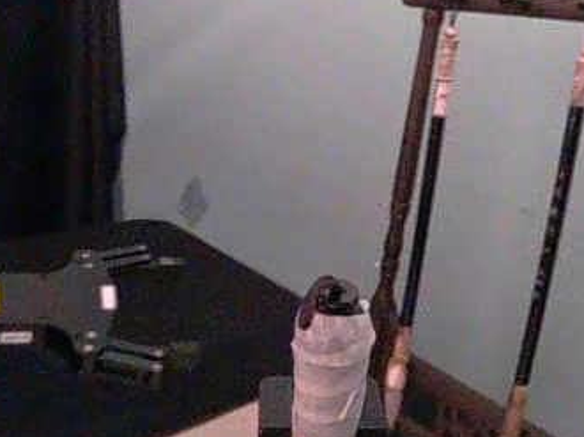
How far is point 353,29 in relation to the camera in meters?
0.675

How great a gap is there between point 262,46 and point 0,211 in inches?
19.89

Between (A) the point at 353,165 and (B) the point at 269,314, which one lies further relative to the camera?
(B) the point at 269,314

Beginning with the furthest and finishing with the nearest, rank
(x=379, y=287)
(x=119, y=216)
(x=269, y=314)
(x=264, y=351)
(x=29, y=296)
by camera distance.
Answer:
1. (x=119, y=216)
2. (x=269, y=314)
3. (x=264, y=351)
4. (x=379, y=287)
5. (x=29, y=296)

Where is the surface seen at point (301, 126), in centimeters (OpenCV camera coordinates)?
(1.1, -10.1, 75.8)

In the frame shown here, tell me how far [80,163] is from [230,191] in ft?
1.002

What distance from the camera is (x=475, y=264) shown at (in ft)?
2.005

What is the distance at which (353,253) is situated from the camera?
0.728 metres

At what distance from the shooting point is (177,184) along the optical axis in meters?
0.978

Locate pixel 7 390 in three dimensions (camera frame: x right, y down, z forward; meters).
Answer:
(-0.238, 0.143, 0.589)

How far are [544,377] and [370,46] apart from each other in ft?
1.092

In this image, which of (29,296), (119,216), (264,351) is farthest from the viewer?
(119,216)

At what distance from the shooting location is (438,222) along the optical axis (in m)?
0.636

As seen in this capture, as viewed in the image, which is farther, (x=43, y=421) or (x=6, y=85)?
(x=6, y=85)

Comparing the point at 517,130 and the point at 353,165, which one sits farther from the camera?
the point at 353,165

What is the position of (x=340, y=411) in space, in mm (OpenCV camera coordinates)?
(9, 35, 131)

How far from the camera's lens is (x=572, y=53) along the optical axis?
51.2cm

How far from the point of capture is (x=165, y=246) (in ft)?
3.008

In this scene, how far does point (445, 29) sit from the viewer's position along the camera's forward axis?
1.310 ft

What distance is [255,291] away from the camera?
803 millimetres

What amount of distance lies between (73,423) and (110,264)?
0.499 feet

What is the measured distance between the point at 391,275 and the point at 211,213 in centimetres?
49.1

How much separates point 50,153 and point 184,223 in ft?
0.823
